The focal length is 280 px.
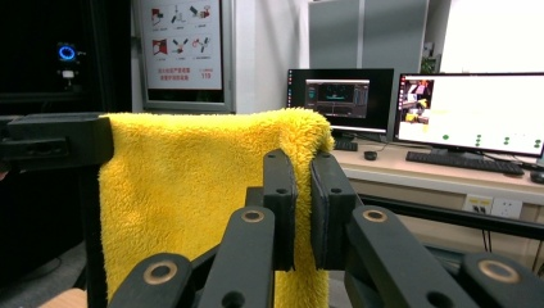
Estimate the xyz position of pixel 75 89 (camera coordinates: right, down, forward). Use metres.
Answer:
(-0.967, -0.318, 1.363)

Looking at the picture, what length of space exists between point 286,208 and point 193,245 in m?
0.09

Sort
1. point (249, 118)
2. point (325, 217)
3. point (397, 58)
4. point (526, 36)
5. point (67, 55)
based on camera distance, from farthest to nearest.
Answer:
point (526, 36), point (397, 58), point (67, 55), point (249, 118), point (325, 217)

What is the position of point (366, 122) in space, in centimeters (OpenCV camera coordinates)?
(54.7, -17.9, 160.8)

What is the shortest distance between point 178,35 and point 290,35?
2.190ft

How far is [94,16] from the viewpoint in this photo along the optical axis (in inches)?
50.01

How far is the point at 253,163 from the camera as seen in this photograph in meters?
0.12

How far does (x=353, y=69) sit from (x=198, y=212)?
161.0cm

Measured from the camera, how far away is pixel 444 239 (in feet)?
3.91

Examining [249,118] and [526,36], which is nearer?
[249,118]

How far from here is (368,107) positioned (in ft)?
5.20

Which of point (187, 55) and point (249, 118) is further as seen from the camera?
point (187, 55)

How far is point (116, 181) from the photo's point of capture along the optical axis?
0.15 metres

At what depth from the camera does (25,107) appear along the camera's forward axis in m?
1.21

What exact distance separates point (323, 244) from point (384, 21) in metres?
1.87

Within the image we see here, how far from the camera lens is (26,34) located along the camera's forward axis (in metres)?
1.18

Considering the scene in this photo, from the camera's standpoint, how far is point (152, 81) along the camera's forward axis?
1.61 meters

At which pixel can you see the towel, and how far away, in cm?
(191, 193), 13.7 cm
